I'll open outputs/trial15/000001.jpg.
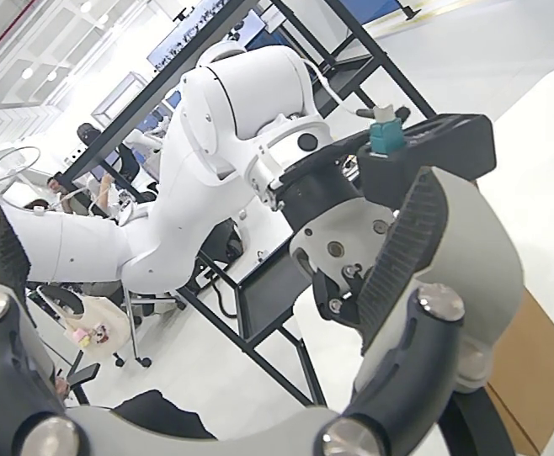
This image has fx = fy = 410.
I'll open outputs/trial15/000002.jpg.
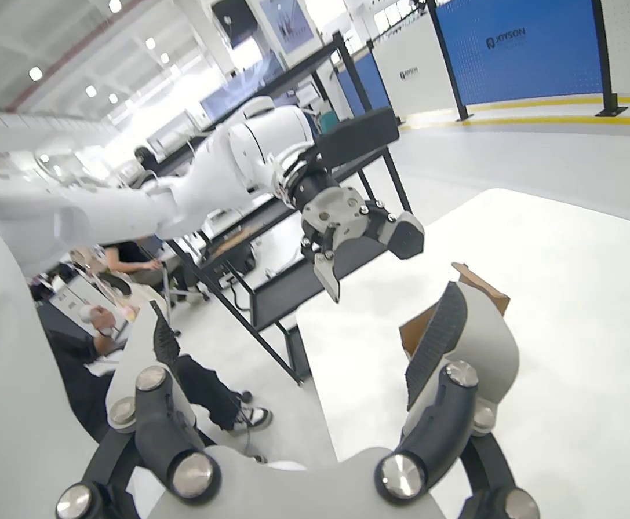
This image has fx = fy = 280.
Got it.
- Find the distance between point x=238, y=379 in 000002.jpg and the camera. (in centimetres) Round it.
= 142
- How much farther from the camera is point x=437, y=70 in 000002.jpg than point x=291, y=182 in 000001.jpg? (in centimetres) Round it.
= 254
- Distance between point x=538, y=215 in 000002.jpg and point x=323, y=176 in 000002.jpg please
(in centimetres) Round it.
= 48
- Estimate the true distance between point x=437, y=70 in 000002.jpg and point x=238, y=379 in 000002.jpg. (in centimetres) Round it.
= 331
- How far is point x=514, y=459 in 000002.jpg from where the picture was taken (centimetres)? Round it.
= 29
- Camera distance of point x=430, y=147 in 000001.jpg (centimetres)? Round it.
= 21
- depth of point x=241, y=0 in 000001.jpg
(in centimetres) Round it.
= 88
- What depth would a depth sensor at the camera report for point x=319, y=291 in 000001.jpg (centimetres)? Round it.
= 29
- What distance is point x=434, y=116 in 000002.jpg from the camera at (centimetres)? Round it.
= 334
